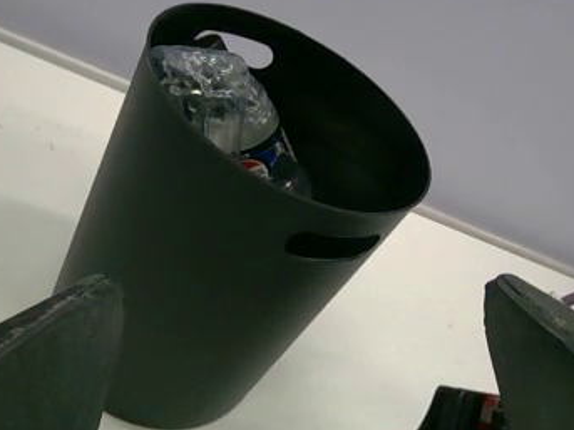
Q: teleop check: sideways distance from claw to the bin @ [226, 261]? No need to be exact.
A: Close to 5 cm to the left.
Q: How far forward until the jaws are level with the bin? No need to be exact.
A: Approx. 12 cm.
